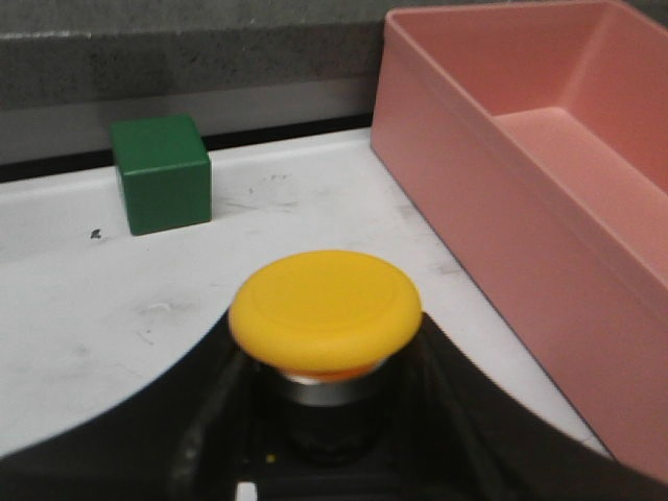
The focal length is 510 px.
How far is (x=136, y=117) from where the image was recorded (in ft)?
1.07

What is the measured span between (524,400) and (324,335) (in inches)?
8.73

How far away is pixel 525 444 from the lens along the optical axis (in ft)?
0.22

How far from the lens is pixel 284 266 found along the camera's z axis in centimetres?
10.9

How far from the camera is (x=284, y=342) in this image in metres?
0.09

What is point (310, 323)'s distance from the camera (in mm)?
92

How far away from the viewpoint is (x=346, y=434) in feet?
0.31

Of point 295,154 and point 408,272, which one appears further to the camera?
point 295,154

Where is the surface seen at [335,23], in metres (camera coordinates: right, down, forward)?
(0.000, -0.134, 0.338)

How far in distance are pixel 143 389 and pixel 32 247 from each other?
10.08 inches

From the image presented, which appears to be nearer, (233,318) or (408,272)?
(233,318)

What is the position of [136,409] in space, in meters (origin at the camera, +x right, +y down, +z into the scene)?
(-0.027, 0.025, 0.071)

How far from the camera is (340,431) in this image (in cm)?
9.5

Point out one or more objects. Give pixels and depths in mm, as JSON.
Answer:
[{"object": "yellow cap", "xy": [326, 310], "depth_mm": 95}]

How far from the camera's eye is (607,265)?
22.6 cm

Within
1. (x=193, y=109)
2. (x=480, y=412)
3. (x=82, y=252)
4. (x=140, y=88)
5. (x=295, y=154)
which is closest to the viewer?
(x=480, y=412)

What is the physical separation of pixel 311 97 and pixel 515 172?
0.562 feet

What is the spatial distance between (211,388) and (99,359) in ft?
0.66
